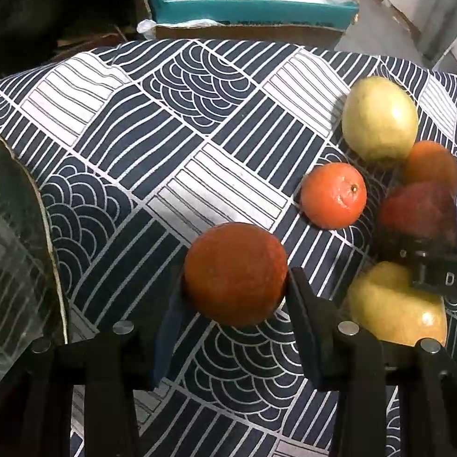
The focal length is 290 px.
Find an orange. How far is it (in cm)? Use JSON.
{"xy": [332, 193], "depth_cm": 17.2}
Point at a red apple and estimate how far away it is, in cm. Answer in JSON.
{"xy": [420, 210], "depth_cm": 16.0}
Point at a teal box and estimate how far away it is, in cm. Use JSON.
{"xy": [171, 8], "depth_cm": 30.7}
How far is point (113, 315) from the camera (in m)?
0.132
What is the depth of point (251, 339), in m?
0.154
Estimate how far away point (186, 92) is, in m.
0.210
